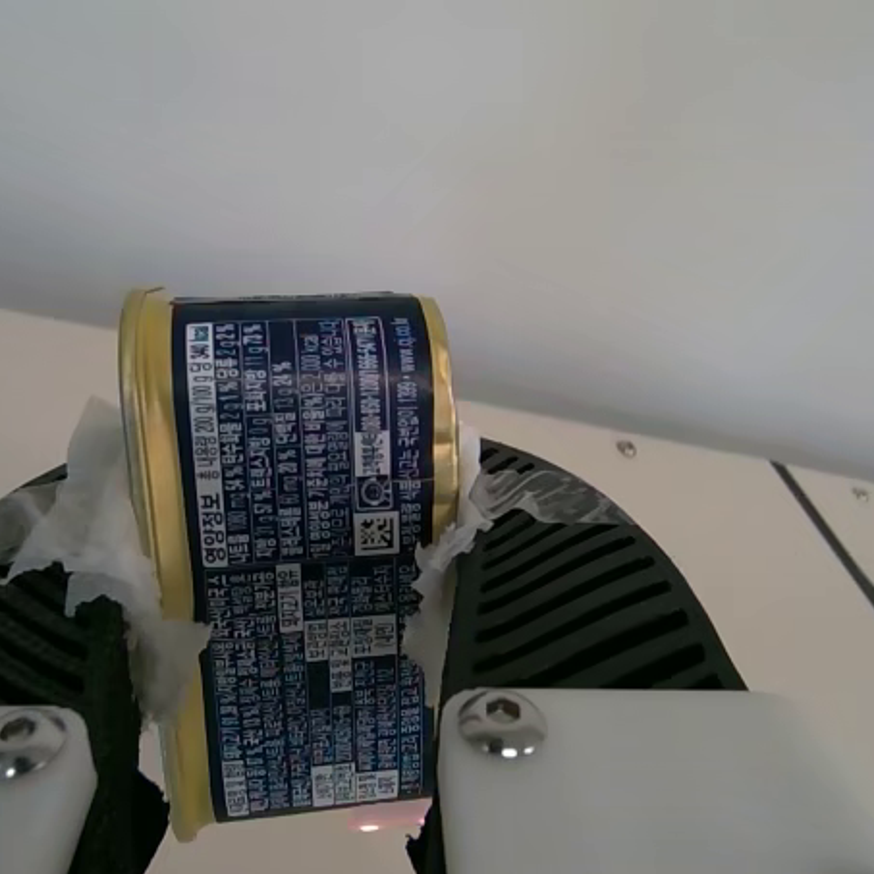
Query: Tell me if the can would slide into a 7.9cm opening without touching the sides.
Result: Yes.
Query: How long is the can from one end to the other (cm)?
Result: I make the can about 7.9cm.
